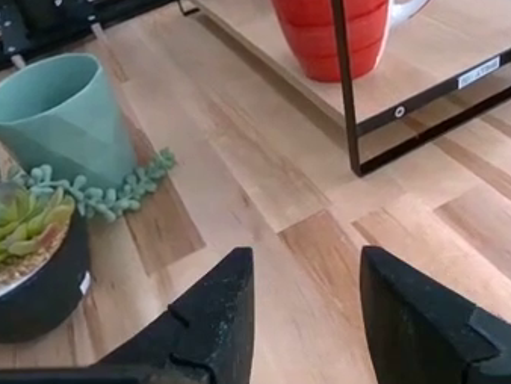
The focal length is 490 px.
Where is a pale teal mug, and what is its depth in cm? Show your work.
Pixel: (52, 117)
Endpoints: (9, 151), (118, 107)
Span in the image = √((118 − 9)² + (151 − 107)²) = 118 px
Real span ≈ 7.9 cm
Distance from the camera = focal length × real span / span in the image = 490 × 7.9 / 118 = 32.8 cm
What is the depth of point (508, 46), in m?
0.35
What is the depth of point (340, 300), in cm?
27.8
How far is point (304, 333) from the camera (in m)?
0.27
